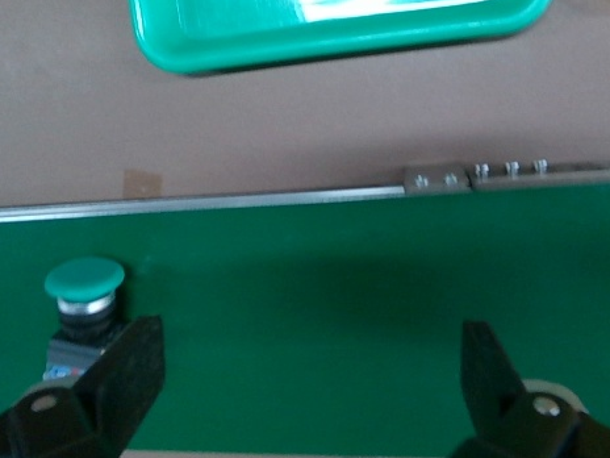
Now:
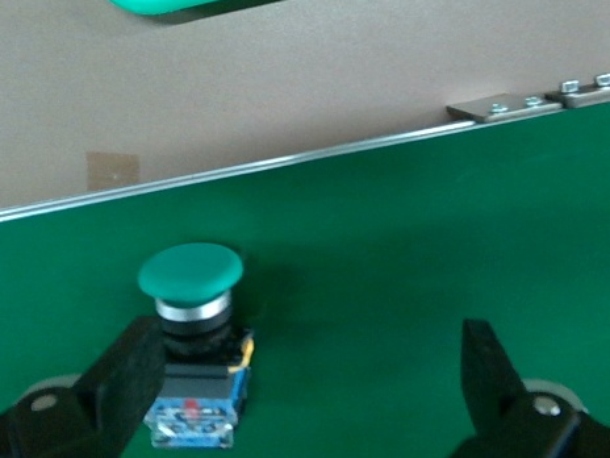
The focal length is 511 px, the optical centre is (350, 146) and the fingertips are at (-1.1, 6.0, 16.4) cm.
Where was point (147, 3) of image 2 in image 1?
[174, 64]
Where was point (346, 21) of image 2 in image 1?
[331, 89]
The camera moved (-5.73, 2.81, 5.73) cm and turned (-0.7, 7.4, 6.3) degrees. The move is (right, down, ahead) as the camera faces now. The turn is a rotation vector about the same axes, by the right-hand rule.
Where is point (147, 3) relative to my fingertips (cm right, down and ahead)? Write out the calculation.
Same point in image 1: (174, 64)
Lens distortion: small
Without the rotation = (174, 64) rotated by (0.7, -7.4, -6.3) degrees = (87, 78)
Disparity in y = 78 - 3 = 75 px
Pixels from centre = 78 - 146 = -68 px
Depth = (focal length × move down - pixels from centre × move ahead) / disparity = (511 × 2.81 - (-68) × 5.73) / 75 = (1435.91 - (-389.64)) / 75 = 1825.55 / 75 = 24.3 cm
Right of the camera = (x - centre x) × depth / focal length = (147 - 350) × 24.3 / 511 = -9.7 cm
Down from the camera = (y - centre y) × depth / focal length = (3 - 146) × 24.3 / 511 = -6.8 cm
From the fingertips = (right, down, depth) - fingertips = (-9.7, -6.8, 24.3) - (-1.1, 6.0, 16.4) = (-8.6, -12.8, 7.9) cm
Between the fingers? no
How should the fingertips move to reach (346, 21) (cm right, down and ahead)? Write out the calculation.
Same point in image 1: (331, 89)
Lens distortion: small
Without the rotation = (331, 89) rotated by (0.7, -7.4, -6.3) degrees = (258, 88)
Disparity in x = 258 - 346 = -88 px
Pixels from centre = 258 - 350 = -92 px
Depth = (focal length × move right - pixels from centre × move ahead) / disparity = (511 × (-5.73) - (-92) × 5.73) / (-88) = (-2928.03 - (-527.16)) / (-88) = -2400.87 / (-88) = 27.3 cm
Right of the camera = (x - centre x) × depth / focal length = (346 - 350) × 27.3 / 511 = -0.2 cm
Down from the camera = (y - centre y) × depth / focal length = (21 - 146) × 27.3 / 511 = -6.7 cm
From the fingertips = (right, down, depth) - fingertips = (-0.2, -6.7, 27.3) - (-1.1, 6.0, 16.4) = (0.9, -12.7, 10.9) cm
Between the fingers? no
